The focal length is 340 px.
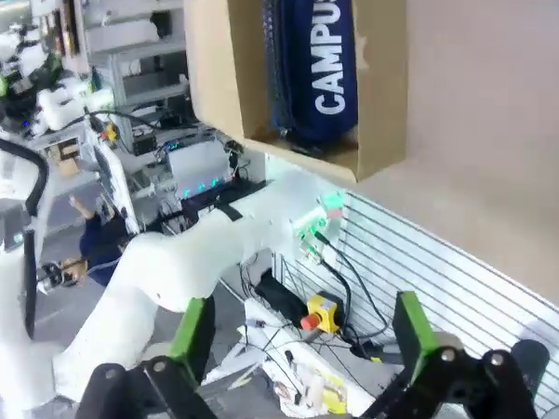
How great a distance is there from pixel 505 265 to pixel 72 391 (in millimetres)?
652

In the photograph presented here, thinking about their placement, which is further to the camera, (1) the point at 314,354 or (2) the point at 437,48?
(1) the point at 314,354

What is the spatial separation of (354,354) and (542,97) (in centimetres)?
71.7

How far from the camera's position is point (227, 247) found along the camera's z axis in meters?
0.567

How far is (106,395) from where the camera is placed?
81 millimetres

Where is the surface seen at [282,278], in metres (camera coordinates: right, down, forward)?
(0.008, 0.196, 0.938)

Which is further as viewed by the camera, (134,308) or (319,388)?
(319,388)

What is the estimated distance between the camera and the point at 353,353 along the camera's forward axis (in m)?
0.766

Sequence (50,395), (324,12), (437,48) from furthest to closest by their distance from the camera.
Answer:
(50,395)
(324,12)
(437,48)

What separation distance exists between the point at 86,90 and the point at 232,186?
46.83 inches

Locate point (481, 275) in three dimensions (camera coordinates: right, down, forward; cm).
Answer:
(32.6, 10.6, 46.7)

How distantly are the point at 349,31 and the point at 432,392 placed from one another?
1.157ft

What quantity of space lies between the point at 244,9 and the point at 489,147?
31.7 cm

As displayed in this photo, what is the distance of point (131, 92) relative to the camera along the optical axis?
1858mm

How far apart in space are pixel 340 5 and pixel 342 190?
1.238 ft

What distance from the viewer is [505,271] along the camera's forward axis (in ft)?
0.975

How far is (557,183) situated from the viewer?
0.226 metres

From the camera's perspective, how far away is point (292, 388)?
3.006 feet

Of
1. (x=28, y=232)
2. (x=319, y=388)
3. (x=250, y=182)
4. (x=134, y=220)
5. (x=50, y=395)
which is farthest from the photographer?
(x=250, y=182)

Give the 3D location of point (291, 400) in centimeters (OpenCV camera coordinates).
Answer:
(3.8, 63.1, 97.9)

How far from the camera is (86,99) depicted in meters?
1.640

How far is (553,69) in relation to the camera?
19.2 centimetres

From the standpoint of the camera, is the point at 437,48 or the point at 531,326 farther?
the point at 531,326
